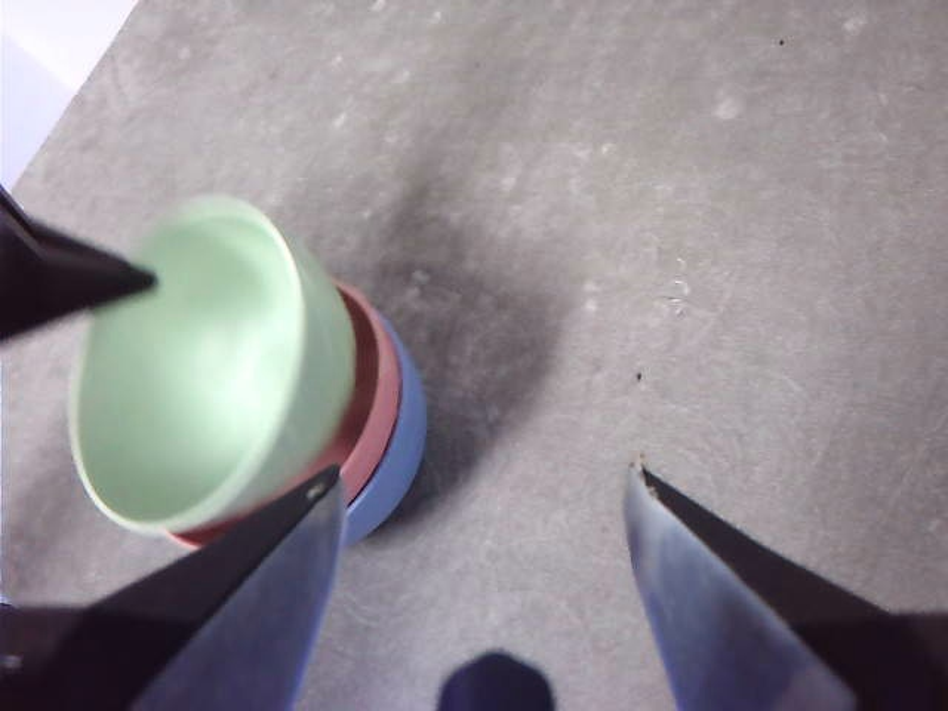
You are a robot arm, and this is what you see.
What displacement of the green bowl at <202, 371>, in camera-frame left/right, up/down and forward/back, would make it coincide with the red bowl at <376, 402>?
8.9 cm right, 1.3 cm down, 3.2 cm back
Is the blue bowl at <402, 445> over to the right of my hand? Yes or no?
No
